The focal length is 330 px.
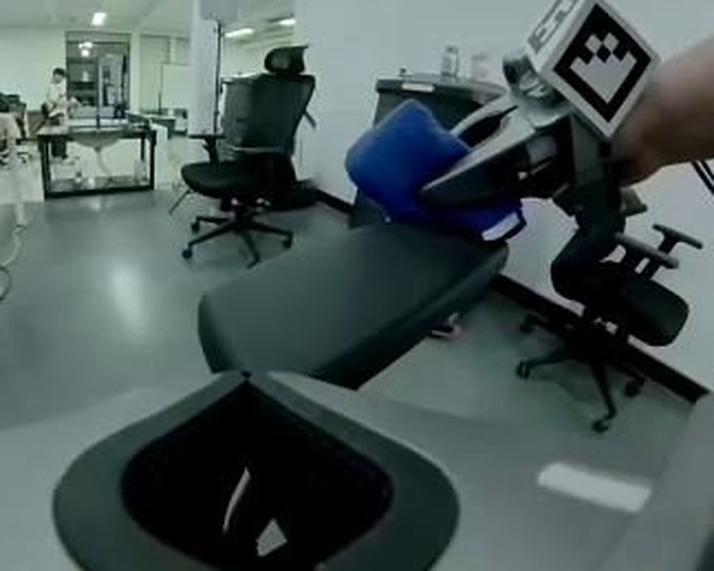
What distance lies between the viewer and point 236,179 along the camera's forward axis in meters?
1.535

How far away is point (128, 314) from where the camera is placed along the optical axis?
119.9 cm

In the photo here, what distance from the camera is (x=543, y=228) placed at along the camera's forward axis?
181.4 centimetres

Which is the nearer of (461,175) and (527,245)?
(461,175)

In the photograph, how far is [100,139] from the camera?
1950 millimetres

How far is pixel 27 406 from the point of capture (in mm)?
710

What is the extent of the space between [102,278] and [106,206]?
110.2 centimetres

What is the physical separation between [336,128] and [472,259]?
2.672 meters

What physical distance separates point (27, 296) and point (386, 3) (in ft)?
9.452

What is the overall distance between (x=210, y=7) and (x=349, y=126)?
4.525 feet

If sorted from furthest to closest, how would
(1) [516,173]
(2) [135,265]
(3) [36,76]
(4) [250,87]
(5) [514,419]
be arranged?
(3) [36,76]
(4) [250,87]
(2) [135,265]
(5) [514,419]
(1) [516,173]

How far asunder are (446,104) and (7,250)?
2377 millimetres

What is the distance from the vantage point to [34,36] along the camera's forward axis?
8.738 feet

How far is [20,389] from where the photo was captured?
0.735 m

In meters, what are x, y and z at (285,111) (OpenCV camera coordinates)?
(-0.353, -0.953, 1.642)

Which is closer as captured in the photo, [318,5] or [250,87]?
[250,87]

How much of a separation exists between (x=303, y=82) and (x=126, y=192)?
1.885m

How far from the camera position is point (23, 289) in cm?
105.1

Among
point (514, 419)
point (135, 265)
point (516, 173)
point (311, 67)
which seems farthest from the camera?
point (311, 67)

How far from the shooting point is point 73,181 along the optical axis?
2.093 meters

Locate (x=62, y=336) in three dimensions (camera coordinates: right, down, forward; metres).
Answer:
(-1.095, 0.258, 0.972)

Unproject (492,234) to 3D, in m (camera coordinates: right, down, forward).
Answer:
(0.111, -0.038, 0.277)

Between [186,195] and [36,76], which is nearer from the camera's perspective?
[186,195]
